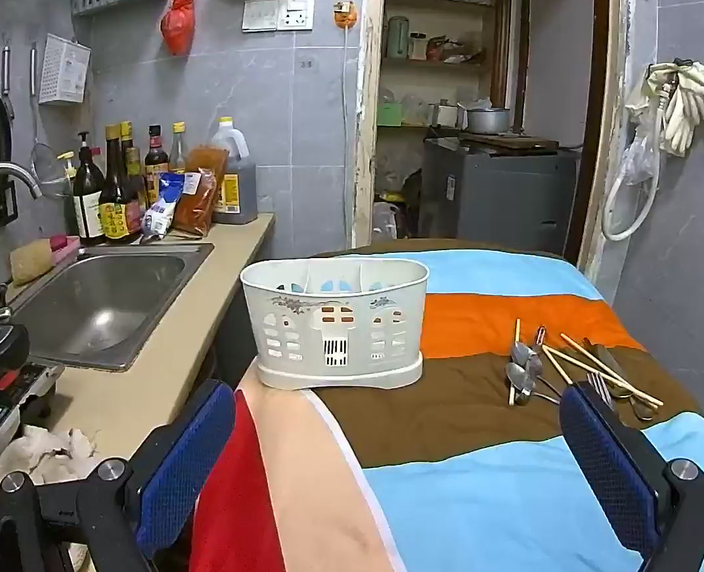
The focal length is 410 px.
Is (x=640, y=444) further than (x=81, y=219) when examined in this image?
No

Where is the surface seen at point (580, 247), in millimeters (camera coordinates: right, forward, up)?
(717, 1130, 117)

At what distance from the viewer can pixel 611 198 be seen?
86.7 cm

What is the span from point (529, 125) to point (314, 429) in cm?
192.0

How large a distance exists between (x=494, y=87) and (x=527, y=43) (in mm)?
323

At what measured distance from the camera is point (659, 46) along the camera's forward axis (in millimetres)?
753

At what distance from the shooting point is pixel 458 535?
25.8cm

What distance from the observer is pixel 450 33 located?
1.931 m

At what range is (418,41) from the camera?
6.326ft

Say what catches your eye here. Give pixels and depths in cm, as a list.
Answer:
- striped cloth-covered table (471,502): 28.5 cm
- white utensil holder (336,322): 38.3 cm
- steel sink (110,305): 79.0 cm

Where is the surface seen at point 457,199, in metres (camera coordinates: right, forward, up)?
(0.372, 1.385, 0.306)

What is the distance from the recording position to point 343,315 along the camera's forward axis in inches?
14.91

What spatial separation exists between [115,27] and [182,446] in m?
1.149

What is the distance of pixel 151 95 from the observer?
0.861 m

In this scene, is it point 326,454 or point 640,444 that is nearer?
point 640,444

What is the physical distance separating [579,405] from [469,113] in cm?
173.1

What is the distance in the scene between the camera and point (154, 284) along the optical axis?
790mm

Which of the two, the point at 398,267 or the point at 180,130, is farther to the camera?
the point at 180,130
